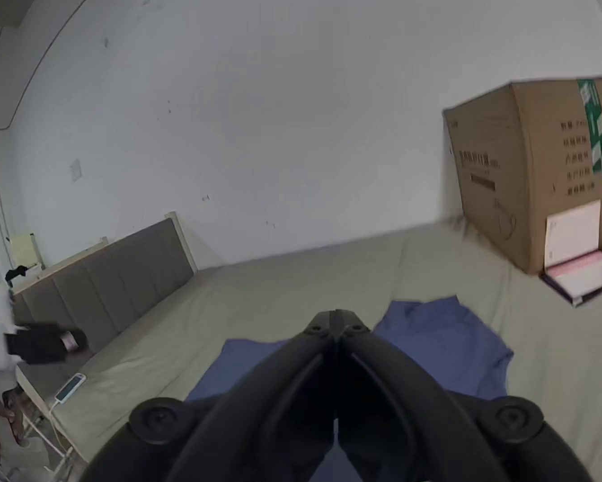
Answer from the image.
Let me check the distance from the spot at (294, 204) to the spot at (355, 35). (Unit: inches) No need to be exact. About 33 inches
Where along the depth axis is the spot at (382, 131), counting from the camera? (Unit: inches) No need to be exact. About 39 inches
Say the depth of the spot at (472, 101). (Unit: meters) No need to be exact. About 0.58 meters
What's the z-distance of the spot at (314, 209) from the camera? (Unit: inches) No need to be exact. About 47 inches
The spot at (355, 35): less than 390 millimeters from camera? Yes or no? No
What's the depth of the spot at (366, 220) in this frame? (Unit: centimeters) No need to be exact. About 115 centimeters
